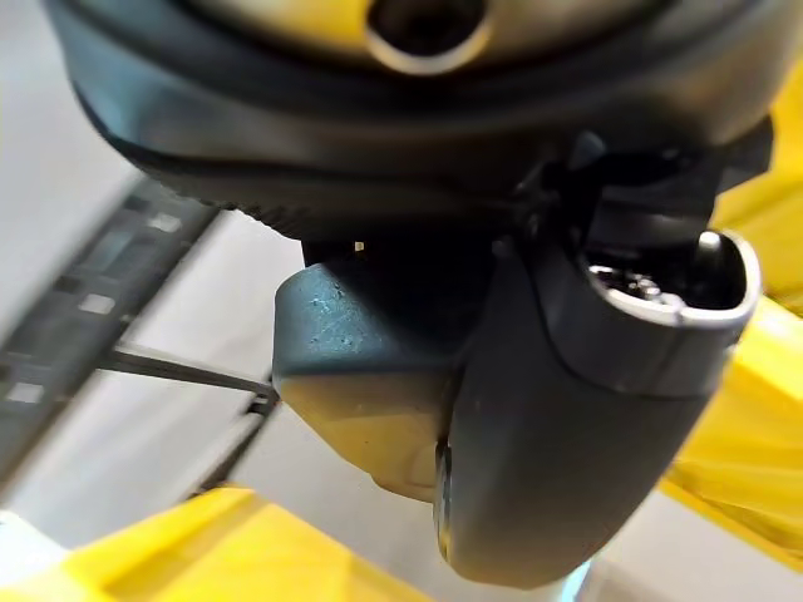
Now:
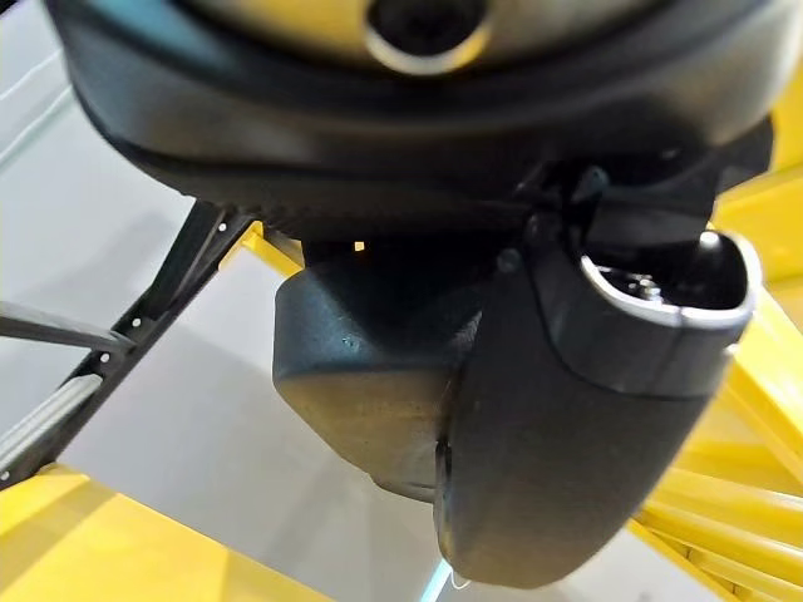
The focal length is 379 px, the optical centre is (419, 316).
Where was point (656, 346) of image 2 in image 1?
on the gripper
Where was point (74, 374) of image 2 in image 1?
[243, 412]
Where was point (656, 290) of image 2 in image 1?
on the gripper
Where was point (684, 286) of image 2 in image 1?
on the gripper
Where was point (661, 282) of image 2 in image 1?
on the gripper
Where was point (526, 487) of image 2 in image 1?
on the gripper
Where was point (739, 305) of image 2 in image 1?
on the gripper
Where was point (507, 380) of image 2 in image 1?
on the gripper
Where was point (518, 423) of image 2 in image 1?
on the gripper
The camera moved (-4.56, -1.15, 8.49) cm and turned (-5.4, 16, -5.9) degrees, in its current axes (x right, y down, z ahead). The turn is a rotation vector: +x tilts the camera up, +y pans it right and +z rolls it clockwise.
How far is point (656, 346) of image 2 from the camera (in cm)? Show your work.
Same point in image 1: it moves with the camera, so can't triangulate
Estimated depth ~ 5.4 cm
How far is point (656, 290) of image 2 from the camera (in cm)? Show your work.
Same point in image 1: it moves with the camera, so can't triangulate
Estimated depth ~ 5.7 cm
